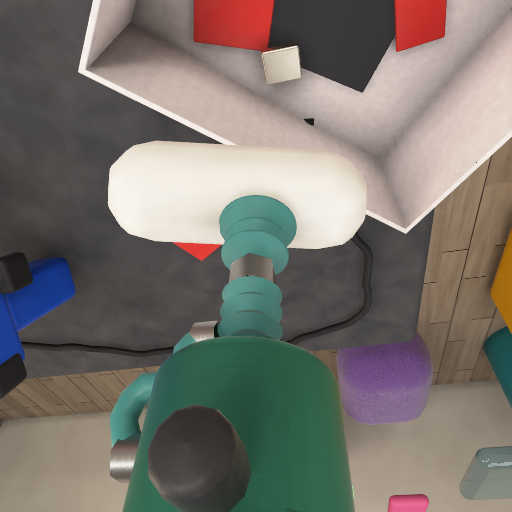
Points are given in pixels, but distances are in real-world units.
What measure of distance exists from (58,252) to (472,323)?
70.63 inches

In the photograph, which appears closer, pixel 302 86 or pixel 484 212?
pixel 302 86

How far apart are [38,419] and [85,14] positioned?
2.79 meters

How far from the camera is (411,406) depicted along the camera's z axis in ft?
5.52

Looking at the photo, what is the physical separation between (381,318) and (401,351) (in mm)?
1139

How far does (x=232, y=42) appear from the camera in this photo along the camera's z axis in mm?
309

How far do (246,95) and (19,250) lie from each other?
13.83 inches

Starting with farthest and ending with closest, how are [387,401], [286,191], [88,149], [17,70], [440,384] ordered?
[440,384]
[387,401]
[88,149]
[17,70]
[286,191]

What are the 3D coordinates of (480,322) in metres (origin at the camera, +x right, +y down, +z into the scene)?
(1.013, 0.300, 1.751)

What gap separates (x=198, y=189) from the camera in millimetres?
119

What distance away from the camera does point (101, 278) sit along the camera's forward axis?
0.52m

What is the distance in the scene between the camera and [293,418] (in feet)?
0.20

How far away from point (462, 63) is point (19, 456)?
2.89m

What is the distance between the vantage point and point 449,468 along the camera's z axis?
1847 mm

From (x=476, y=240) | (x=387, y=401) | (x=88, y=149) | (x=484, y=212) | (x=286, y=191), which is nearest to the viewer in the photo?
(x=286, y=191)

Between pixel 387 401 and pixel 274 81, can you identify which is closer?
pixel 274 81

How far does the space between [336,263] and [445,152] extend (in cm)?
21.6

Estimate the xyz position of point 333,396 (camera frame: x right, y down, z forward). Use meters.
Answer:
(0.014, 0.026, 0.073)

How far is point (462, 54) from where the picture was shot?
318 millimetres

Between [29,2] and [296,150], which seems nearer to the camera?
[296,150]

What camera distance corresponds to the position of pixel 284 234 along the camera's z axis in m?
0.12

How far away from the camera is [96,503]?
2043mm

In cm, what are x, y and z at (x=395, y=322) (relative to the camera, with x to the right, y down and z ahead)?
(20.7, 9.9, 57.7)
